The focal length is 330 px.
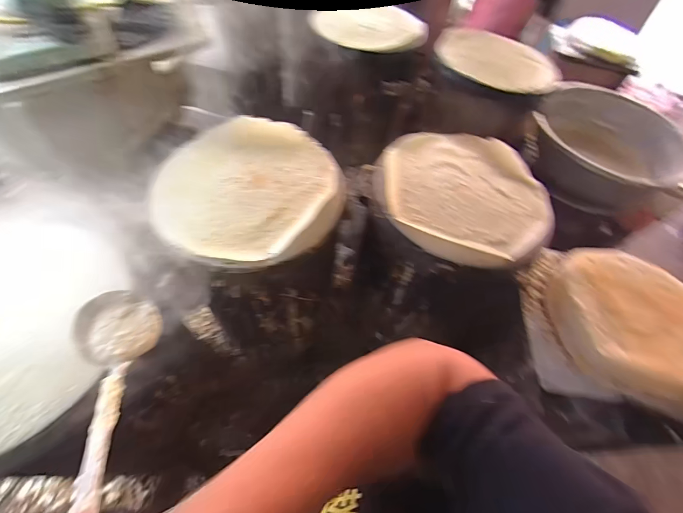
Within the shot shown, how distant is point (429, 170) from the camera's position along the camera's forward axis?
28.77 inches

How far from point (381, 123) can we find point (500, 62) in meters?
0.43

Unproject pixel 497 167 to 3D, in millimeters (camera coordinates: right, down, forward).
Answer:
(357, -203, 757)

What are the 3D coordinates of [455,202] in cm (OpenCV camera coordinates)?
(23.9, -11.4, 69.2)

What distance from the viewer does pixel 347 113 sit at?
123.3 cm

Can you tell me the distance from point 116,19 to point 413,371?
98.9 centimetres

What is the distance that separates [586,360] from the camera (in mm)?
745

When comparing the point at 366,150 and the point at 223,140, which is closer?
the point at 223,140

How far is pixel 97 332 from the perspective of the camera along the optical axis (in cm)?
41.8

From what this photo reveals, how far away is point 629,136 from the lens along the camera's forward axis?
1260 millimetres

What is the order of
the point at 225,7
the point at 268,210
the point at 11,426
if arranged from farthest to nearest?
the point at 225,7 → the point at 268,210 → the point at 11,426

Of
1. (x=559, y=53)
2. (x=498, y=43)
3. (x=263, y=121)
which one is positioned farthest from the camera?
(x=559, y=53)

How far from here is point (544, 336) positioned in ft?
2.61

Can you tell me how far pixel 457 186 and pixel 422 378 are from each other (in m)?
0.58

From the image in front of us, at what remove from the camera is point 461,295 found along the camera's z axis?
3.457 feet

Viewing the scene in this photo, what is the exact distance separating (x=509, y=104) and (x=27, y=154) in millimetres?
1274

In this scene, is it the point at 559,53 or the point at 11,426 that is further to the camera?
the point at 559,53

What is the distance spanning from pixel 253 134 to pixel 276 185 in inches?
5.45

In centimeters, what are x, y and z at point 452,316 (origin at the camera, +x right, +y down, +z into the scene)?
(36.6, 19.8, 109.1)

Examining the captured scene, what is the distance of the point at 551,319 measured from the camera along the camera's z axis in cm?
80.9

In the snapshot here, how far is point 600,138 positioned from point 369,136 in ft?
3.18

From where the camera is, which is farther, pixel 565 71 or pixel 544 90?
pixel 565 71

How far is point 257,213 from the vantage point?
0.64 meters
